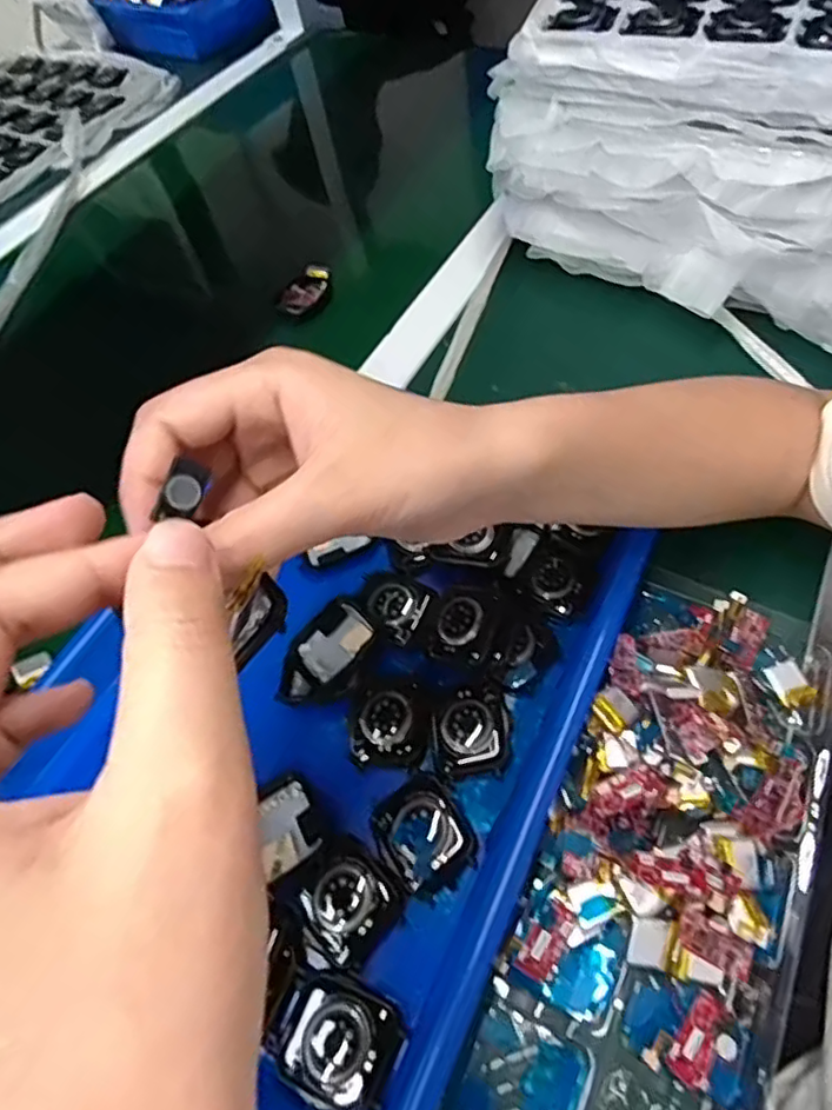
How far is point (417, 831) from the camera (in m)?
0.30
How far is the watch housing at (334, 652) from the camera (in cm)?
34.6
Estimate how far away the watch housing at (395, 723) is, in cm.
33.0
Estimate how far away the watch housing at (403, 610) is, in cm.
36.4
